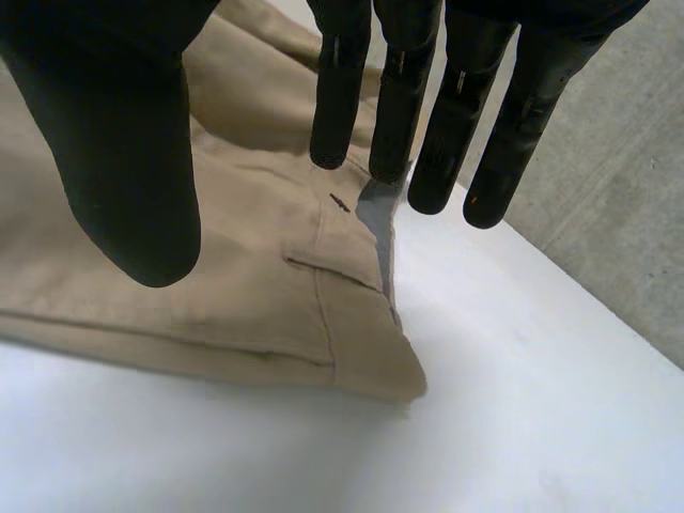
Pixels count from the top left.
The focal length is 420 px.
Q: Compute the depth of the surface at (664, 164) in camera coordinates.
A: about 17.5 in
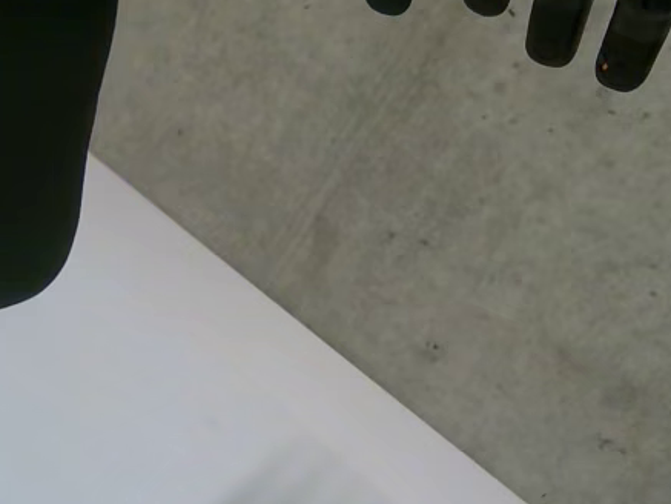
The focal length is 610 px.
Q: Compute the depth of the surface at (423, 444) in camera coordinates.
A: about 25.3 in
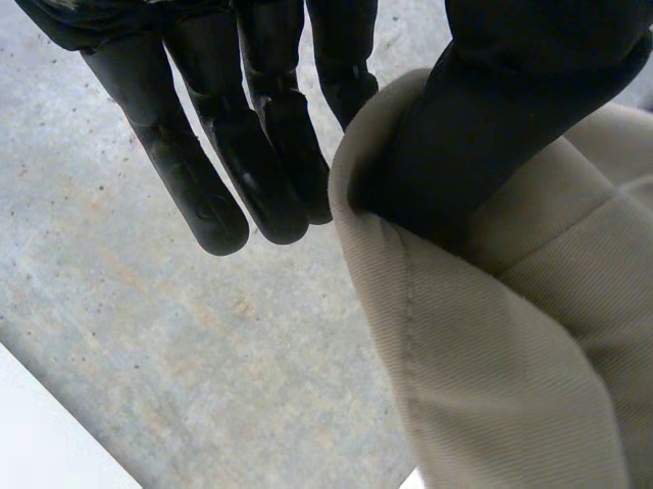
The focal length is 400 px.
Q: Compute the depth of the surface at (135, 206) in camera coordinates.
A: about 27.7 in
